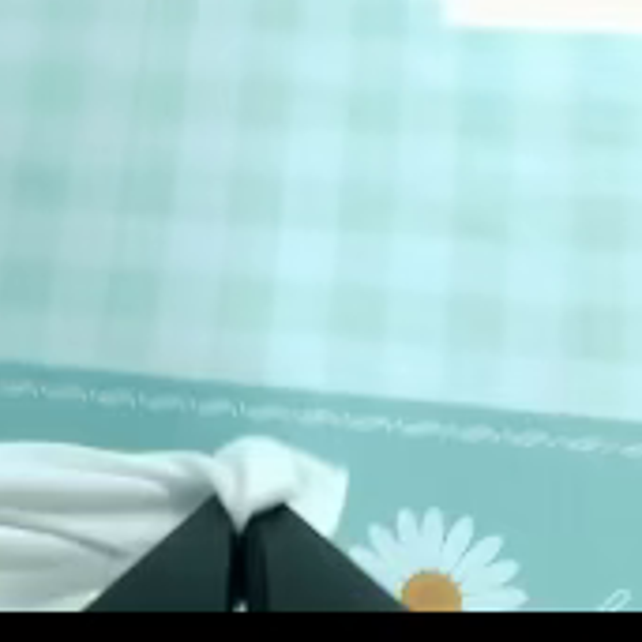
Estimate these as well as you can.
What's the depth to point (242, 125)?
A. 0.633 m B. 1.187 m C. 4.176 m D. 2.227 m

A.

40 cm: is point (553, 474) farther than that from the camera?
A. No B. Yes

B.

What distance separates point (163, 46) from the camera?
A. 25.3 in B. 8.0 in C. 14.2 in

A.

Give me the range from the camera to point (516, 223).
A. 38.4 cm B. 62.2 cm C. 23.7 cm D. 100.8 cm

B.

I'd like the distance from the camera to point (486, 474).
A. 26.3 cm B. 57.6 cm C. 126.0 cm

B.

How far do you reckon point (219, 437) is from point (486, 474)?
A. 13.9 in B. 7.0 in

B.

